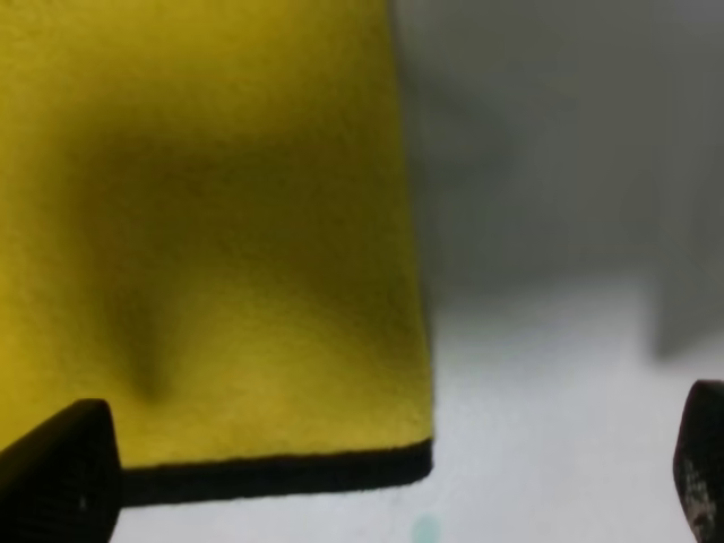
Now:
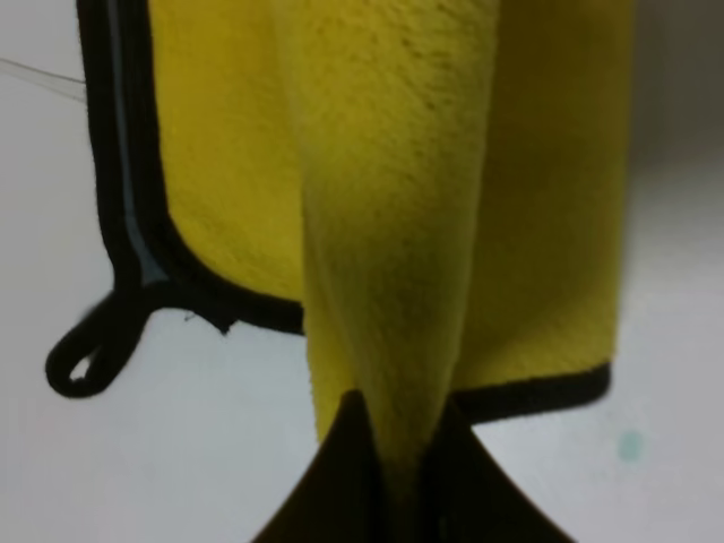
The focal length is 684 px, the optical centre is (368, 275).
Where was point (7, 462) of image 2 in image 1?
out of view
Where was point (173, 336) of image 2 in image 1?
out of view
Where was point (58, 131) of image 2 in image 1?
out of view
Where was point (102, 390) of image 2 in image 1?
out of view
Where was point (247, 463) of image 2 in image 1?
out of view
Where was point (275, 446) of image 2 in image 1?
out of view
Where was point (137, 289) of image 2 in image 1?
out of view
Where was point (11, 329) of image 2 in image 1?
out of view
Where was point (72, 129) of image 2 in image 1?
out of view
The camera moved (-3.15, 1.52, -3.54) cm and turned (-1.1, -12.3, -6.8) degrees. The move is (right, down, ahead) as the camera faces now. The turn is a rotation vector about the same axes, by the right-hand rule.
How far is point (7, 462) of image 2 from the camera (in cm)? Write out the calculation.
Same point in image 1: out of view, so can't triangulate
Estimated depth ≈ 24.0 cm
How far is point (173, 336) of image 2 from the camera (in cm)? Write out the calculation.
Same point in image 1: out of view, so can't triangulate
Estimated depth ≈ 21.2 cm
